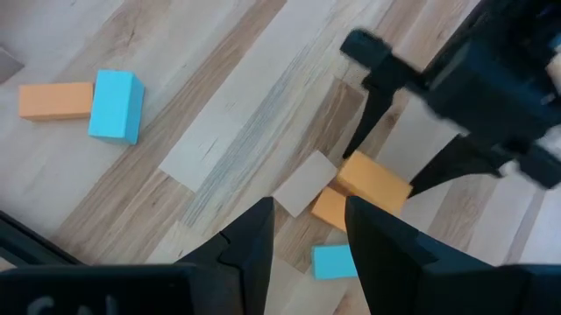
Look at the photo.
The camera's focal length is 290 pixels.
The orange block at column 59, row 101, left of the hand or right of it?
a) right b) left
b
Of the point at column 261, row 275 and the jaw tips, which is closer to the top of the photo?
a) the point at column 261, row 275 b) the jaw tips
b
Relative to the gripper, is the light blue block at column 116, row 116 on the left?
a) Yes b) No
a
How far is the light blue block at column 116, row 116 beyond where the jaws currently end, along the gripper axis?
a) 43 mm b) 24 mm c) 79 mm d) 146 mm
d
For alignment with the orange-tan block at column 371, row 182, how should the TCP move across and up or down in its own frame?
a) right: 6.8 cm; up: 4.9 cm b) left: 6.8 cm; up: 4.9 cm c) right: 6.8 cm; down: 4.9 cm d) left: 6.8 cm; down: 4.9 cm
c
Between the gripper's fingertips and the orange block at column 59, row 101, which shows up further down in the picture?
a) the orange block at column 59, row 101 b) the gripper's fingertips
b
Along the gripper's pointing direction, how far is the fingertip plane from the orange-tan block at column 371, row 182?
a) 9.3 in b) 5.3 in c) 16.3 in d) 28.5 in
b
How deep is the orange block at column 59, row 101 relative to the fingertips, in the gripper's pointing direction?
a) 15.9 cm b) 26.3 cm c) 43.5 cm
a
